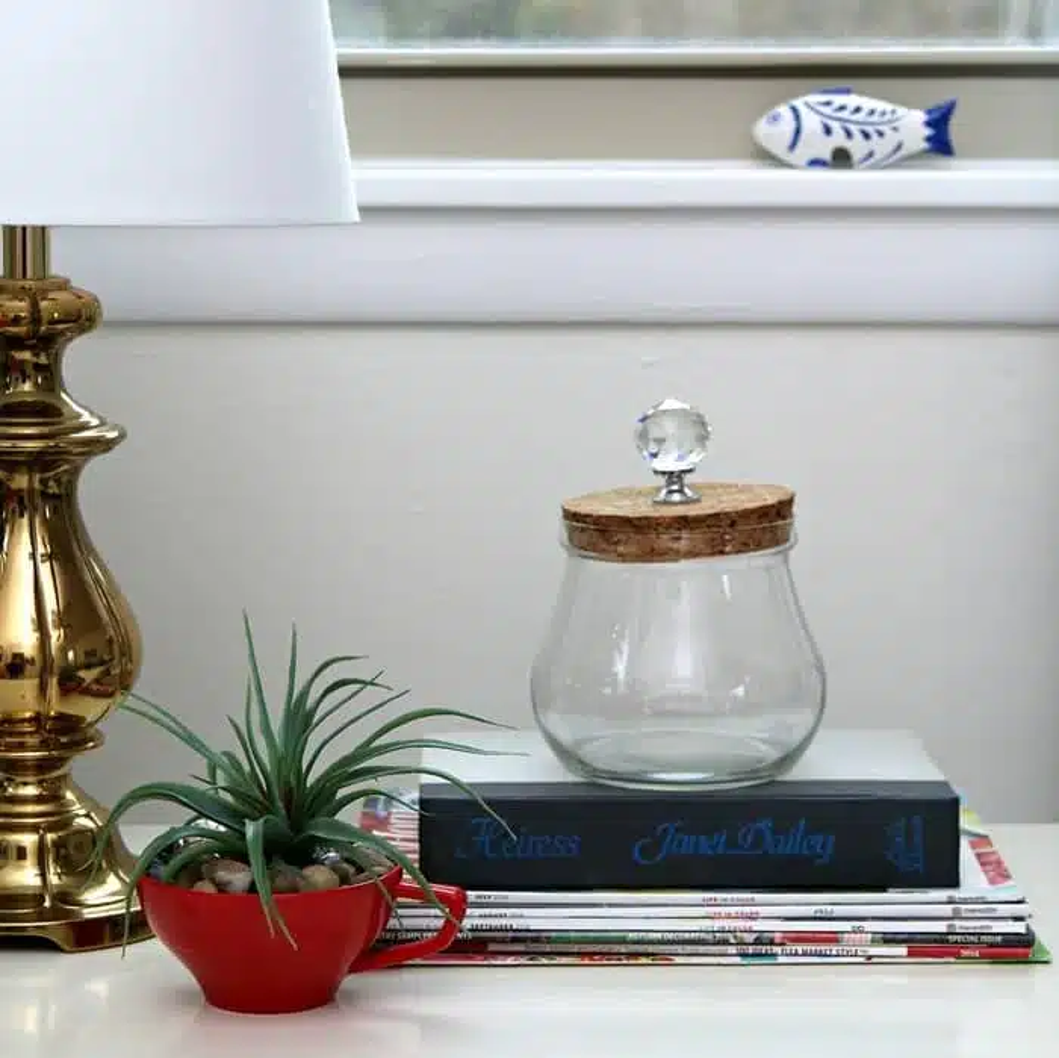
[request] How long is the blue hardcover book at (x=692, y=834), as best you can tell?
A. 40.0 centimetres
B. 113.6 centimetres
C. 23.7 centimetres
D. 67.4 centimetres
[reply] C. 23.7 centimetres
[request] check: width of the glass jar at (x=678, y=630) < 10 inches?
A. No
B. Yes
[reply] B. Yes
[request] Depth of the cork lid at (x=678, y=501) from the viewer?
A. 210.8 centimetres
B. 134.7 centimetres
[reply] B. 134.7 centimetres
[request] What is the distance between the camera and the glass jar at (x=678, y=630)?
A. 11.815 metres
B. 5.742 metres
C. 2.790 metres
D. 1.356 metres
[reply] D. 1.356 metres
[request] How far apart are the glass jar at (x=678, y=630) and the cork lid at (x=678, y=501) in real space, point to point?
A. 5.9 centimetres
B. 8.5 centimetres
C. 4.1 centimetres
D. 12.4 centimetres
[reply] A. 5.9 centimetres
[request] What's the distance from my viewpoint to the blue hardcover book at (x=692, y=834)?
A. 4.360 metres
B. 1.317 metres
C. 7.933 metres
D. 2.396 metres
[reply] B. 1.317 metres
